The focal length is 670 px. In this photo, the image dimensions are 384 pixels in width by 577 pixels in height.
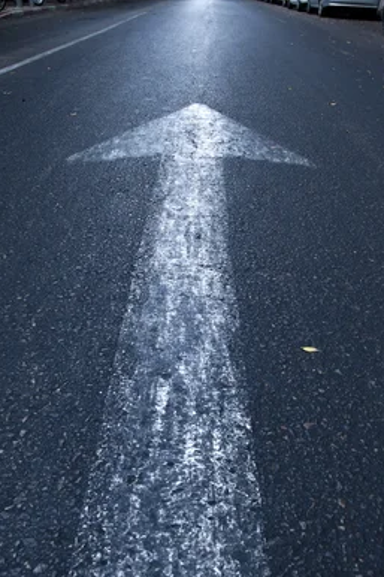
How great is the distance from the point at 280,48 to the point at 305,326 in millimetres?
9459

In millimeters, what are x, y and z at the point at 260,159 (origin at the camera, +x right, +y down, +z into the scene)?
(425, -797, 4131)

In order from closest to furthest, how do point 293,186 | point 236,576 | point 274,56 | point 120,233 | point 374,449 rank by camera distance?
point 236,576, point 374,449, point 120,233, point 293,186, point 274,56

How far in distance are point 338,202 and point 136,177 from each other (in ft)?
3.70

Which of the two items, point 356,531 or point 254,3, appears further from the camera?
point 254,3

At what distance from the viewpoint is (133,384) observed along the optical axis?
1.90 metres

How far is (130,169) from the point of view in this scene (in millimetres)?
3883

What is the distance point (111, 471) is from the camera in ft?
5.11

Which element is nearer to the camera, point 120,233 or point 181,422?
point 181,422

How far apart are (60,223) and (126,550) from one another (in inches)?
77.6

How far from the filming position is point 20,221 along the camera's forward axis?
3076 millimetres

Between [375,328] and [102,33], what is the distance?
474 inches

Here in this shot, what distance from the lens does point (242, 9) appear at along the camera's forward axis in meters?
25.9

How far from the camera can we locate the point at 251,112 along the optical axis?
5.53 metres

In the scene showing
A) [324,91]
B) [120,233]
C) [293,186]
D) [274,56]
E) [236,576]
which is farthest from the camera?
[274,56]

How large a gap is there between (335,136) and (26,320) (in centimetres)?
327

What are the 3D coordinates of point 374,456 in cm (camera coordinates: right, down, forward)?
(44, 41, 161)

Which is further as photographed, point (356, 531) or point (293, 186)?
point (293, 186)

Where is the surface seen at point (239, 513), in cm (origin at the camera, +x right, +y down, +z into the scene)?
(10, 49, 144)

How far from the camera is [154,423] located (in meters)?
1.74

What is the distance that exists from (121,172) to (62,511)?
2646mm

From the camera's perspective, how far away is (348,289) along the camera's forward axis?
249 centimetres

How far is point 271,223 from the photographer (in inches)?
122
